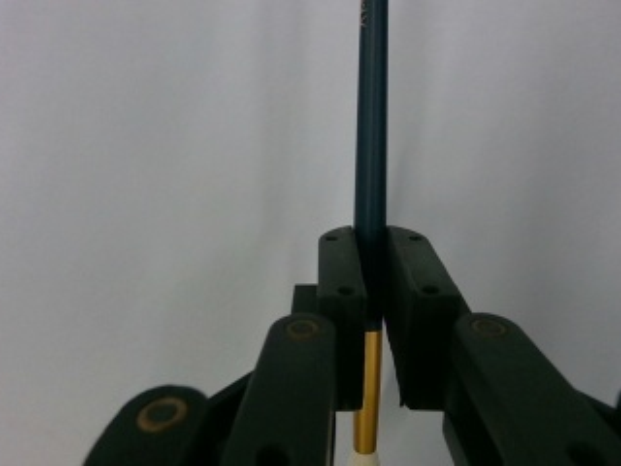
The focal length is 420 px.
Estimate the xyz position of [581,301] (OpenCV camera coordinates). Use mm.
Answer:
(98, 25, 146)

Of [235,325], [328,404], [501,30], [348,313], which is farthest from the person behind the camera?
[235,325]

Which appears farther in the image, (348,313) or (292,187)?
(292,187)

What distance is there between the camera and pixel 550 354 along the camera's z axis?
0.490ft

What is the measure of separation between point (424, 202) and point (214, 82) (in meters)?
0.084

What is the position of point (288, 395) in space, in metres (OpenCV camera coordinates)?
(-0.003, 0.020, 0.053)

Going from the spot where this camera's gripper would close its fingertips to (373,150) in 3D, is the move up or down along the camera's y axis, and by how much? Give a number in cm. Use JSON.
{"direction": "up", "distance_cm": 2.5}

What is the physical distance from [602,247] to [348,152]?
0.316 feet

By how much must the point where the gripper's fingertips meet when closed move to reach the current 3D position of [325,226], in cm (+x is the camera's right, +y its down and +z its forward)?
(-1.1, -1.0, 3.8)

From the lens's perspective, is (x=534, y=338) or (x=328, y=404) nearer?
(x=328, y=404)

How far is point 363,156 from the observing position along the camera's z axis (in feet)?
0.298

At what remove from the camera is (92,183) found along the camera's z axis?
0.514 feet

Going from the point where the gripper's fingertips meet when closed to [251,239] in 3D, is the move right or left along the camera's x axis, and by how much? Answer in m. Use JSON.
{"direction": "left", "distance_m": 0.038}

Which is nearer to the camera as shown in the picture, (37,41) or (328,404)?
(328,404)

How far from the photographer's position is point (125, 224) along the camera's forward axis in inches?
6.20

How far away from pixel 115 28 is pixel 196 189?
61mm

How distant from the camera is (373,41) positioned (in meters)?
0.087

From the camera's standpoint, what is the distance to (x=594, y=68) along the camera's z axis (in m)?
0.135

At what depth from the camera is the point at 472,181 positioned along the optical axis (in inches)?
5.65

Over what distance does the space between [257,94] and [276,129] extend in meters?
0.014

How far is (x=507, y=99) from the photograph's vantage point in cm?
13.9

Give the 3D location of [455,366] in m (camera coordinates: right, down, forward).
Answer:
(0.024, 0.022, 0.069)

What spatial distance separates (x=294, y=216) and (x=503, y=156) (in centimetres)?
7.6

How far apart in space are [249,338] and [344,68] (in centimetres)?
10.3

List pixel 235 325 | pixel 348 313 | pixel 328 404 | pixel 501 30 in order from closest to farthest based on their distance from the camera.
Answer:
pixel 328 404 < pixel 348 313 < pixel 501 30 < pixel 235 325

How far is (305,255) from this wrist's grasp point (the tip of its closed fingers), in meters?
0.044

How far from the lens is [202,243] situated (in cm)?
15.6
